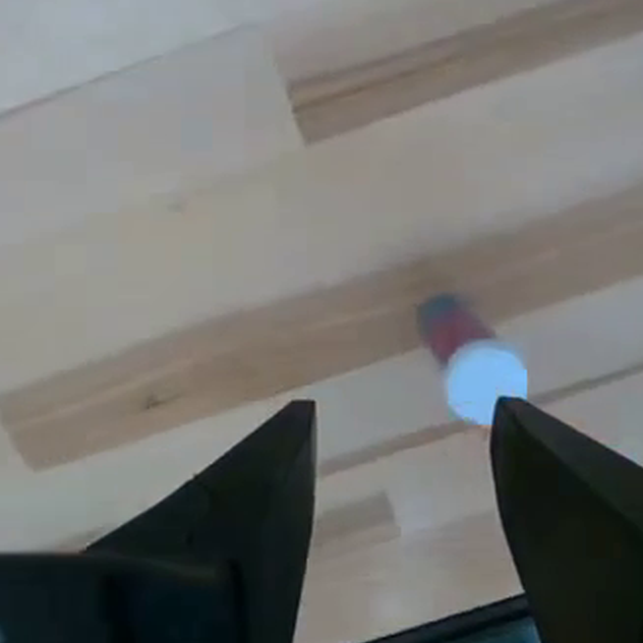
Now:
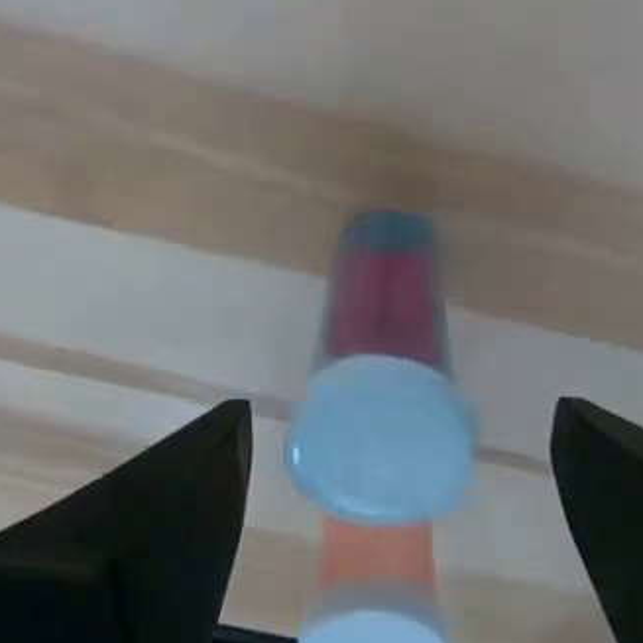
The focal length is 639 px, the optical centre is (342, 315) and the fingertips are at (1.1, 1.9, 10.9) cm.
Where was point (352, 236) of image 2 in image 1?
[423, 317]
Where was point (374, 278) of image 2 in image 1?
[447, 325]
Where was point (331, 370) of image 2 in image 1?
[447, 370]
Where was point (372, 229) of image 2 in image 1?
[431, 308]
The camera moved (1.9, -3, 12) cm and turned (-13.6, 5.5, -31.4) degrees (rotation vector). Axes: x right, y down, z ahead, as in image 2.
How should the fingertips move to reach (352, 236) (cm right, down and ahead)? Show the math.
Match in image 1: (423, 317)
Lens distortion: too large to triangulate
Estimated depth ≈ 12.8 cm
Right of the camera = (x − centre x) × depth / focal length = (352 − 342) × 12.8 / 639 = 0.2 cm
Down from the camera = (y − centre y) × depth / focal length = (236 − 315) × 12.8 / 639 = -1.6 cm
Offset = (right, down, depth) − fingertips = (0.2, -1.6, 12.8) − (1.1, 1.9, 10.9) = (-0.9, -3.5, 1.9) cm
Would the fingertips close on that exact spot? no
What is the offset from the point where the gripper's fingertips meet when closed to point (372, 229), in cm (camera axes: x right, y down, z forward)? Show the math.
Match in image 1: (431, 308)
Lens distortion: small
With the camera's turn undone = (431, 308) rotated by (13.6, -5.5, 31.4) degrees = (405, 194)
Disparity in y = 194 − 229 = -35 px
Pixels from centre = 194 − 315 = -121 px
Depth = (focal length × move down − pixels from centre × move ahead) / disparity = (639 × (-3) − (-121) × 12) / (-35) = (-1917 − (-1452)) / (-35) = -465 / (-35) = 13.3 cm
Right of the camera = (x − centre x) × depth / focal length = (372 − 342) × 13.3 / 639 = 0.6 cm
Down from the camera = (y − centre y) × depth / focal length = (229 − 315) × 13.3 / 639 = -1.8 cm
Offset = (right, down, depth) − fingertips = (0.6, -1.8, 13.3) − (1.1, 1.9, 10.9) = (-0.5, -3.7, 2.4) cm
Would the fingertips close on that exact spot? no
